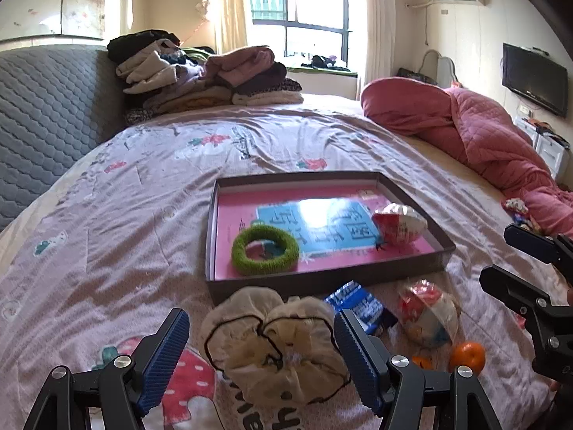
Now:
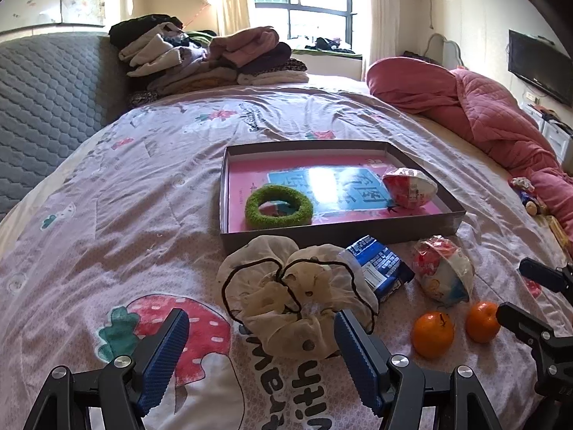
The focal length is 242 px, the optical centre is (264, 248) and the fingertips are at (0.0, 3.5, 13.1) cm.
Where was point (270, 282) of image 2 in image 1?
[251, 335]
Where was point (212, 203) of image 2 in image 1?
[200, 240]
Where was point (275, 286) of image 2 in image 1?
[256, 340]
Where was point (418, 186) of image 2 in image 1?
[407, 225]
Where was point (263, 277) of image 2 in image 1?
[244, 329]
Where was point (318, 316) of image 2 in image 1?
[297, 366]
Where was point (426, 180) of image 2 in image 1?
[415, 217]
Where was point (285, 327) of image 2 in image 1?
[265, 380]
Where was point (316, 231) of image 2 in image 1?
[299, 279]
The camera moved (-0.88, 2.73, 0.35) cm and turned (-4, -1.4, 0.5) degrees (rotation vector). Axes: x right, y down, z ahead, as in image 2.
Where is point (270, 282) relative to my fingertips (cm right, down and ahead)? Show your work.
Match in image 1: (251, 335)
Lens distortion: too large to triangulate
Estimated depth ≈ 15.9 cm
Right of the camera = (x - centre x) × depth / focal length = (270 - 264) × 15.9 / 242 = 0.4 cm
Down from the camera = (y - centre y) × depth / focal length = (282 - 248) × 15.9 / 242 = 2.2 cm
Offset = (right, down, depth) - fingertips = (0.4, 2.2, 15.9) - (0.0, 3.5, 13.1) = (0.4, -1.3, 2.8) cm
Would the fingertips close on that exact spot? no
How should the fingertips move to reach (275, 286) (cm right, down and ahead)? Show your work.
Match in image 1: (256, 340)
Lens distortion: too large to triangulate
Estimated depth ≈ 16.0 cm
Right of the camera = (x - centre x) × depth / focal length = (275 - 264) × 16.0 / 242 = 0.7 cm
Down from the camera = (y - centre y) × depth / focal length = (286 - 248) × 16.0 / 242 = 2.5 cm
Offset = (right, down, depth) - fingertips = (0.7, 2.5, 16.0) - (0.0, 3.5, 13.1) = (0.7, -1.0, 2.9) cm
Would the fingertips close on that exact spot? no
